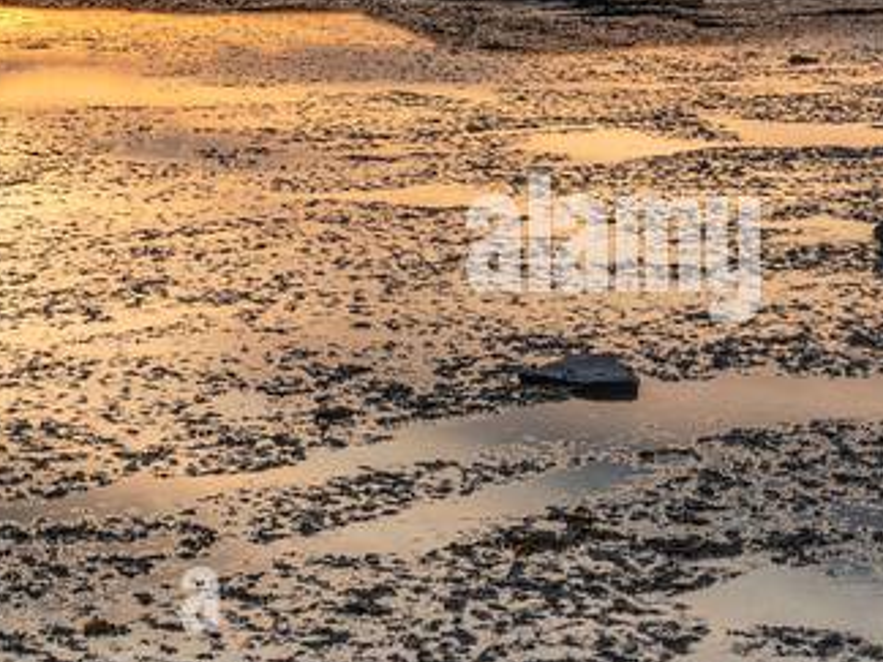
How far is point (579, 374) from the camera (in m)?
8.062
